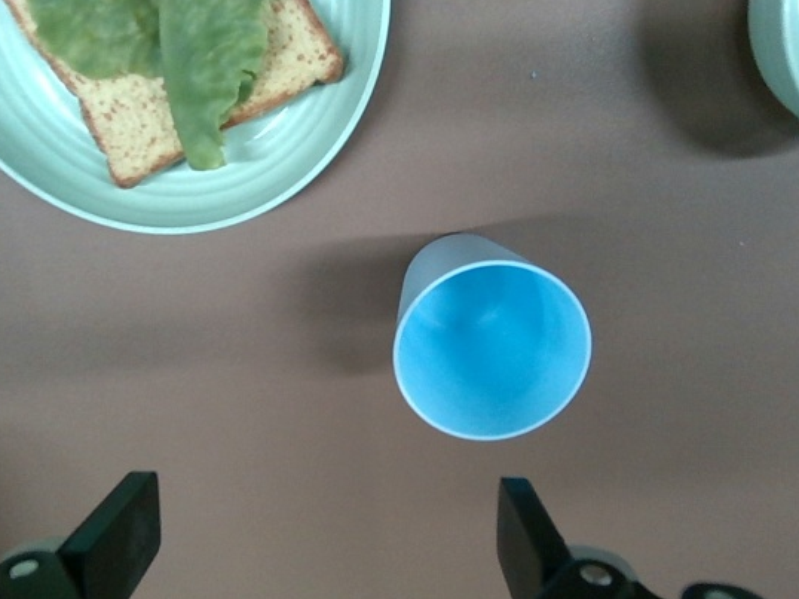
Would moving right or moving left take the gripper away from the cup located at (495, 335)?
=> left
Would the gripper fingertips overshoot the cup located at (495, 335) given a forward move of 0.3 m?
=> yes
